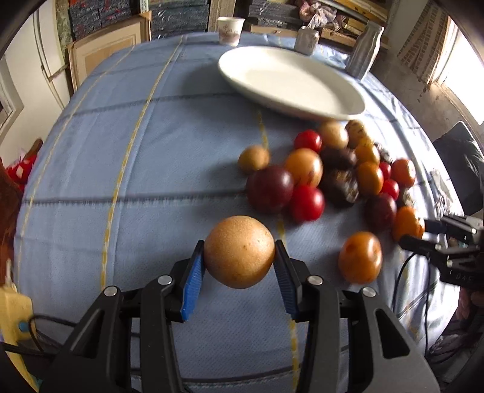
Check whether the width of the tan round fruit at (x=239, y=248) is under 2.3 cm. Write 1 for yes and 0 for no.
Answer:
0
